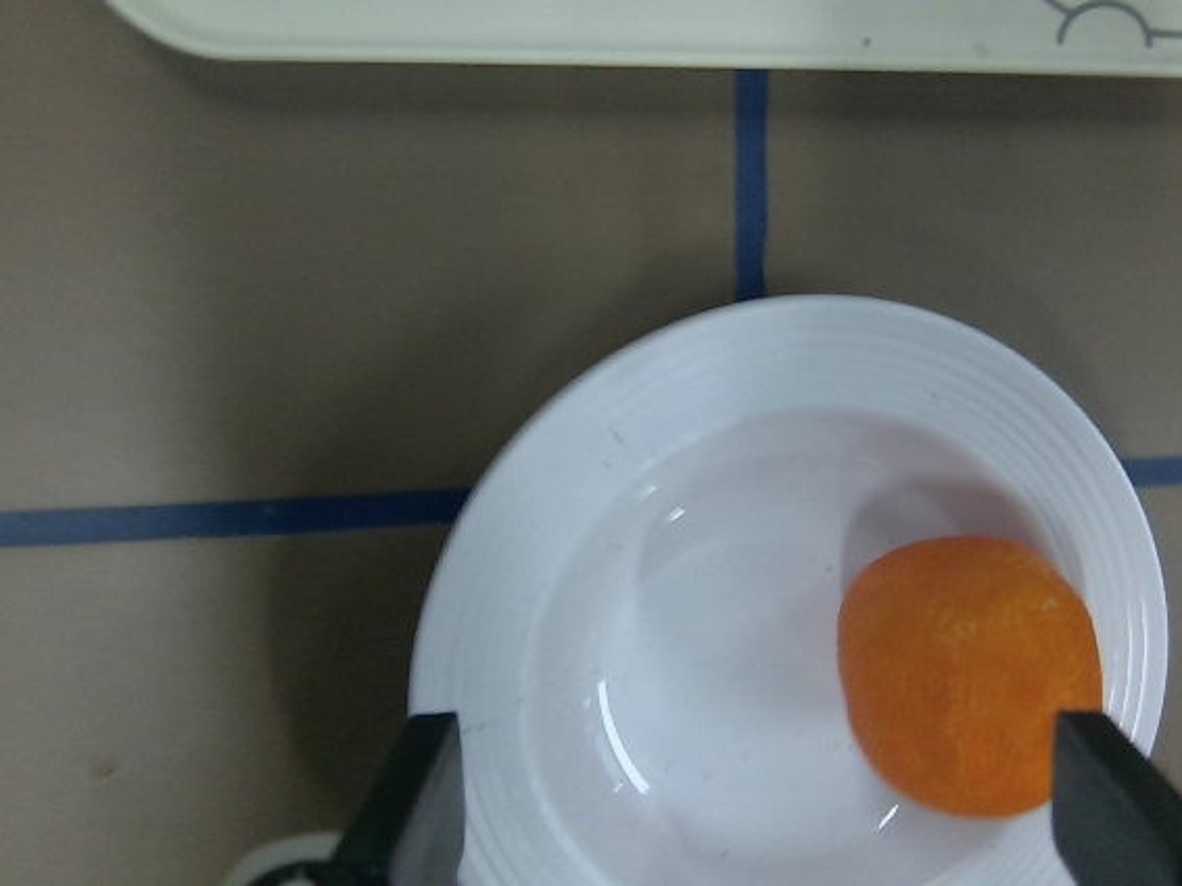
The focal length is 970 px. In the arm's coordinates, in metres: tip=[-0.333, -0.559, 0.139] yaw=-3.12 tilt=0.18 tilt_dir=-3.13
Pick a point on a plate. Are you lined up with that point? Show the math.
Plate: at (652, 556)
Spot straight below the gripper: (644, 543)
Error right in the image ≈ 0.003 m
Error up in the image ≈ -0.005 m
Image right, in the arm's axes = (cos(yaw), sin(yaw)) = (cos(-3.12), sin(-3.12)) = (-1.000, -0.022)
Image up, in the arm's axes = (-sin(yaw), cos(yaw)) = (0.022, -1.000)
Move = error right × image right + error up × image up = 0.003 × (-1.000, -0.022) + (-0.005) × (0.022, -1.000) = (-0.003, 0.005) m
New position = tip + move = (-0.333, -0.559) + (-0.003, 0.005) = (-0.336, -0.554) m
Distance to move = √((-0.003)² + 0.005²) = 0.006 m
Lined up (within 0.02 m)? 0.006 < 0.02, so yes
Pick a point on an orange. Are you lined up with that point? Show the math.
Orange: at (967, 640)
Spot straight below the gripper: (644, 543)
Error right in the image ≈ 0.077 m
Error up in the image ≈ -0.019 m
Image right, in the arm's axes = (cos(yaw), sin(yaw)) = (cos(-3.12), sin(-3.12)) = (-1.000, -0.022)
Image up, in the arm's axes = (-sin(yaw), cos(yaw)) = (0.022, -1.000)
Move = error right × image right + error up × image up = 0.077 × (-1.000, -0.022) + (-0.019) × (0.022, -1.000) = (-0.077, 0.017) m
New position = tip + move = (-0.333, -0.559) + (-0.077, 0.017) = (-0.410, -0.542) m
Distance to move = √((-0.077)² + 0.017²) = 0.079 m
Lined up (within 0.02 m)? 0.079 ≥ 0.02, so no
